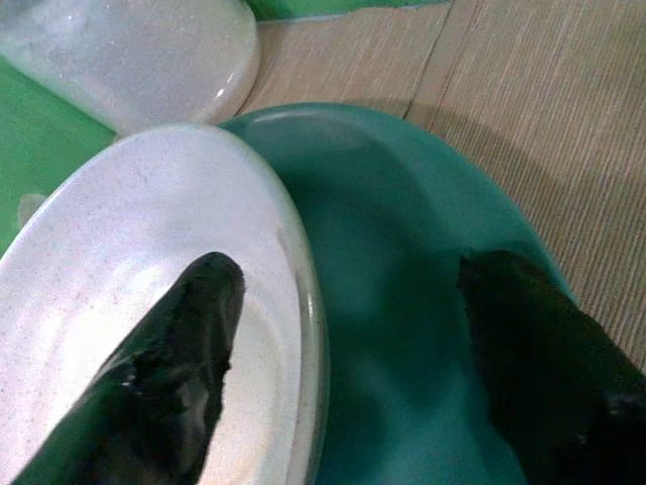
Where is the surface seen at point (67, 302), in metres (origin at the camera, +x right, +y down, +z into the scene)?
(-0.106, 0.027, 0.171)

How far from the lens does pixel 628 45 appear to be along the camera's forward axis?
0.132 meters

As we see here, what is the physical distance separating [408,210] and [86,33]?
0.155m

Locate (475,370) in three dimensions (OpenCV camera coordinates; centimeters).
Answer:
(3.6, 3.1, 9.7)

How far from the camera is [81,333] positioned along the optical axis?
6.87 inches

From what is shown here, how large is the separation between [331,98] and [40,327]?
160mm

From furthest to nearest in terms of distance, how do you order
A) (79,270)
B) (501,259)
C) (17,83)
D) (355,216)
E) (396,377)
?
(17,83), (79,270), (355,216), (396,377), (501,259)

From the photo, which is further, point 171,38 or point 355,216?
point 171,38

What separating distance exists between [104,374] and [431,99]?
0.486 ft

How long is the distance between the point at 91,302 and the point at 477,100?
0.175 metres

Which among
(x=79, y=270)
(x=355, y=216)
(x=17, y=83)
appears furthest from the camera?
(x=17, y=83)

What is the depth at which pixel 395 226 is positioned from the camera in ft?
0.412

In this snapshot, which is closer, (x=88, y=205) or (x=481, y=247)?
(x=481, y=247)

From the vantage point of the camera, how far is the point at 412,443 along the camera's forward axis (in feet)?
0.330

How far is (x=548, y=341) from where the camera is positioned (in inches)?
2.67

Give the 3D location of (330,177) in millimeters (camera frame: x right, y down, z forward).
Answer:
(3, -21, 144)

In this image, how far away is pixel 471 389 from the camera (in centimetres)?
9.6

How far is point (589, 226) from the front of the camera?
11.4 centimetres

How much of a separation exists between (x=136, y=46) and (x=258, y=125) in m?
0.068

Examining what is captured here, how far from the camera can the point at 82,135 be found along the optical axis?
0.273m

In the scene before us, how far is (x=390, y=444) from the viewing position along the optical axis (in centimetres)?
10.3

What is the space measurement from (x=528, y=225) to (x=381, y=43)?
0.125 meters

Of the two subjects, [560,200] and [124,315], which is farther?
[124,315]
